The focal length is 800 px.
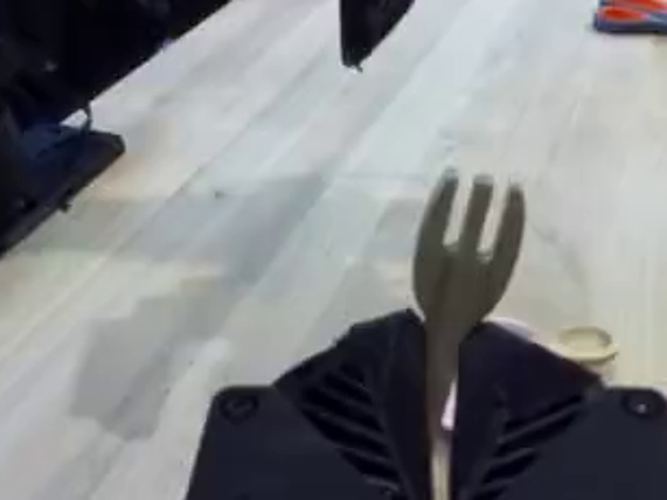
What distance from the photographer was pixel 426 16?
30.26 inches

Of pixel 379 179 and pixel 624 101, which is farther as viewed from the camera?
pixel 624 101

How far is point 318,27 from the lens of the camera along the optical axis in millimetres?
755

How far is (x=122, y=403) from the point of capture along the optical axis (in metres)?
0.384

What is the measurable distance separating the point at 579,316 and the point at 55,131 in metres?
0.386

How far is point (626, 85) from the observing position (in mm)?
625

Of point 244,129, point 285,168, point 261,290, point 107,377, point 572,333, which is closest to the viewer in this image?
point 572,333

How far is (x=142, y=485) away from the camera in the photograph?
34.3 centimetres

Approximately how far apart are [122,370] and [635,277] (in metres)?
0.277

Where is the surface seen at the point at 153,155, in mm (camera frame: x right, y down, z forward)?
(-123, -65, 576)

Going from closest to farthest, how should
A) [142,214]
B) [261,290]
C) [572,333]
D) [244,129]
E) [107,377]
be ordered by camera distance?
1. [572,333]
2. [107,377]
3. [261,290]
4. [142,214]
5. [244,129]

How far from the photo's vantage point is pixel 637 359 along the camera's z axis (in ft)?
1.242

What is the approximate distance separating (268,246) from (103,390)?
13.1cm

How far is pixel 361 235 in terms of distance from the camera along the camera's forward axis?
480mm

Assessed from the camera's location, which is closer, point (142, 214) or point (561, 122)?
point (142, 214)

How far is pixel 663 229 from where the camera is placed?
0.465m

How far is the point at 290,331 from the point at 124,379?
0.271 ft

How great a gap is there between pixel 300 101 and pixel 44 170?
0.195 meters

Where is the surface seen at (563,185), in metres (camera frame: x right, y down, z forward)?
(0.151, -0.042, 0.511)

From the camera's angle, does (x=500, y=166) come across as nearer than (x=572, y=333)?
No

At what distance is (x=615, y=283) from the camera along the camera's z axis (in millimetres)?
427

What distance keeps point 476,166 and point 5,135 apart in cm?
28.8

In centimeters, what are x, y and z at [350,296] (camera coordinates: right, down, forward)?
(1.0, 2.6, 43.5)
